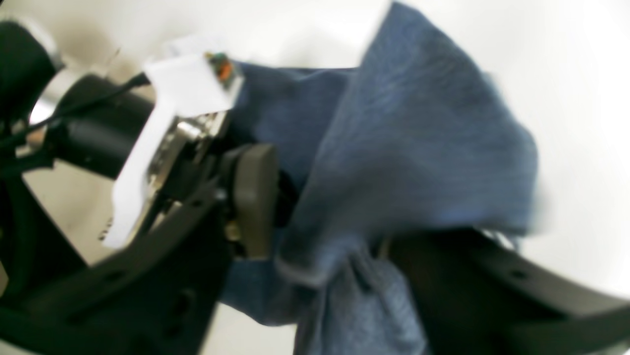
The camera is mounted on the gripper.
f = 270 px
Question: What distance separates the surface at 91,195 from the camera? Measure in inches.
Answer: Around 11.3 inches.

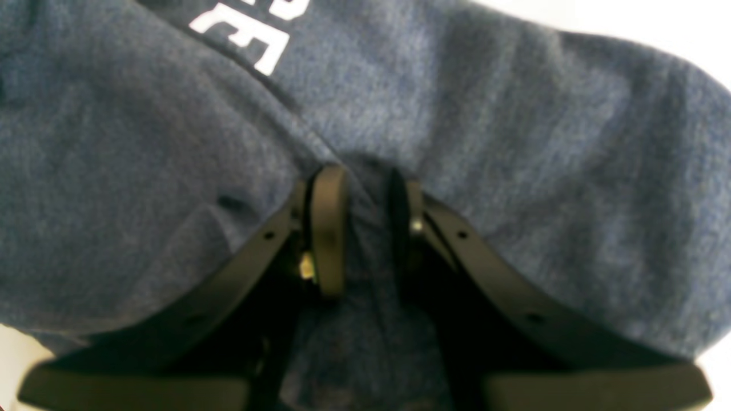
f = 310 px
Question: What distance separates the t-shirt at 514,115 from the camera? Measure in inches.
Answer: Around 4.3 inches.

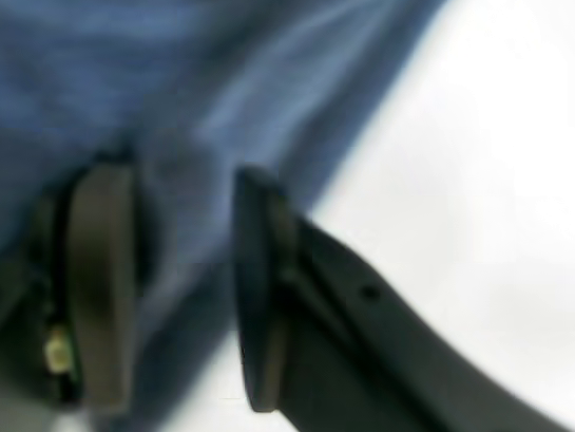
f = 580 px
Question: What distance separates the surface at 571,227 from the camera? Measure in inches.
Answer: Around 6.4 inches.

